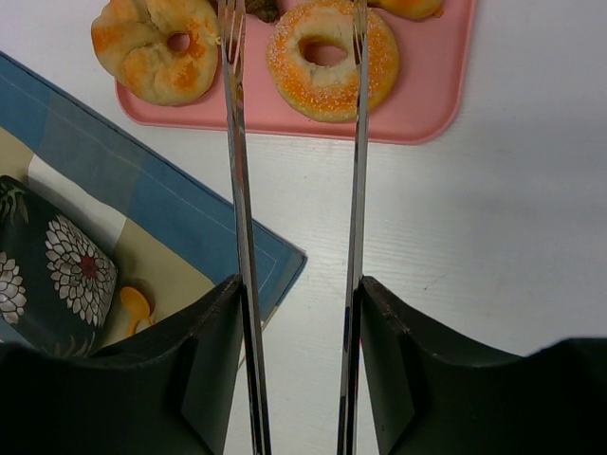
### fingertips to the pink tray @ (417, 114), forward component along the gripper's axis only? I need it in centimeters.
Roughly 16.4 cm.

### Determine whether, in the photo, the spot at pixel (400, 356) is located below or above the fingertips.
Below.

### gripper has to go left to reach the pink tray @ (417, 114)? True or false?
False

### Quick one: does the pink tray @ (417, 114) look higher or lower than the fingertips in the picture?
Higher.

